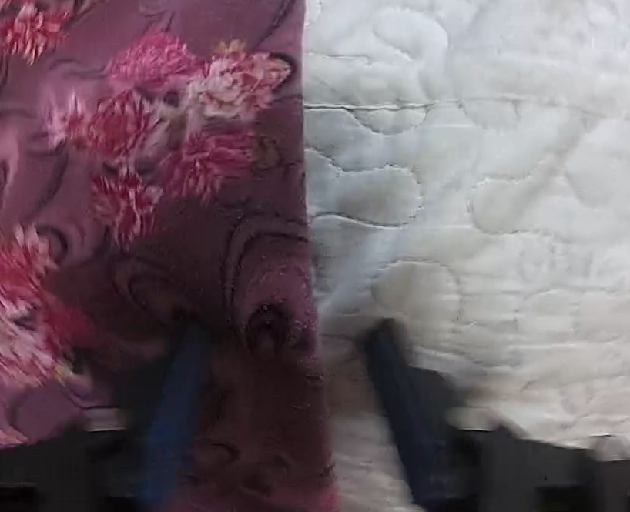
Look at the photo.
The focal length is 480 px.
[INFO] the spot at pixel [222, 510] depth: 14.6 cm
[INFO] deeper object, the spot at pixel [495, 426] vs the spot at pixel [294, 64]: The spot at pixel [294, 64]
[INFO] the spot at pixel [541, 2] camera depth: 12.5 cm
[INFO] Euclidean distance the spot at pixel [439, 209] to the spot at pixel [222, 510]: 12.1 cm
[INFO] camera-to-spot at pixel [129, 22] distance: 11.9 cm
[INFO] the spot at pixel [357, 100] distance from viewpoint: 11.9 cm
